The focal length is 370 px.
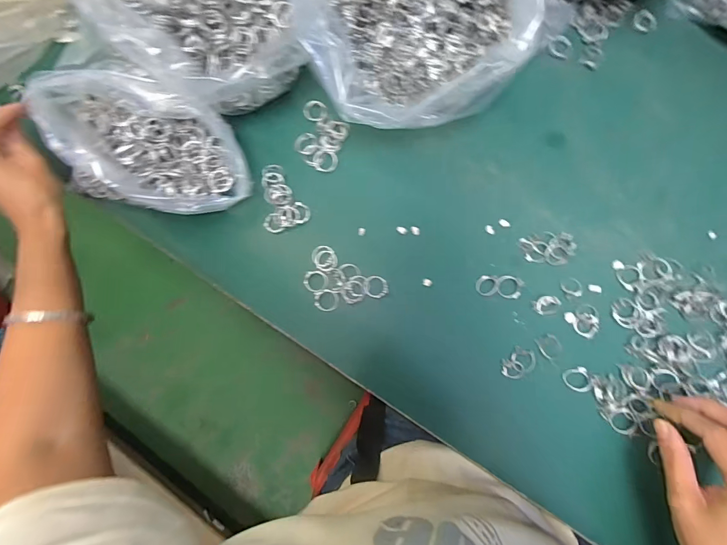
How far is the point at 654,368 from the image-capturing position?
33.3cm

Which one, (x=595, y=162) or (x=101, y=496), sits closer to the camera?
(x=101, y=496)

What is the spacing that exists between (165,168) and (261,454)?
92.0 cm

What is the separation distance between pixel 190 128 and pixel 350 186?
0.547 feet

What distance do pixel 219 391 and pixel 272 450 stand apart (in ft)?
0.76

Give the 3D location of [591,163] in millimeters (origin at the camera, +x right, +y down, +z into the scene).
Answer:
(228, -109, 372)

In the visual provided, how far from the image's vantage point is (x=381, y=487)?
1.252 feet

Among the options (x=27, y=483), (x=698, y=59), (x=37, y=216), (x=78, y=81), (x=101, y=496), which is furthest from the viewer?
(x=698, y=59)

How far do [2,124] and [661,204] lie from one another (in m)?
0.63

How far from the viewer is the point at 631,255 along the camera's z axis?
1.163 ft

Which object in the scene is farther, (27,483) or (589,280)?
(589,280)

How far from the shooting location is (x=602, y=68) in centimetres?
38.3

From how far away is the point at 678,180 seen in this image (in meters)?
0.36

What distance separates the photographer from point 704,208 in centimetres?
35.8

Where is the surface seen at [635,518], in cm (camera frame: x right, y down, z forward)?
(23.5, 21.2, 32.2)

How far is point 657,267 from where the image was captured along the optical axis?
34.9 centimetres

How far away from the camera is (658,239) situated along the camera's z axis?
1.161 feet

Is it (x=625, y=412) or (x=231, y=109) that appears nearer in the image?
(x=625, y=412)

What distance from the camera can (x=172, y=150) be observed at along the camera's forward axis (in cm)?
36.4

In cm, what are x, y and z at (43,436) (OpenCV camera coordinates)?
(-24.2, 12.4, 28.2)

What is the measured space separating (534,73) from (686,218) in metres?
0.20

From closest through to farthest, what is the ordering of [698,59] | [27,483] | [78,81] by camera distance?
[27,483]
[78,81]
[698,59]

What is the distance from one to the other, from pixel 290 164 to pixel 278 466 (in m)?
0.92
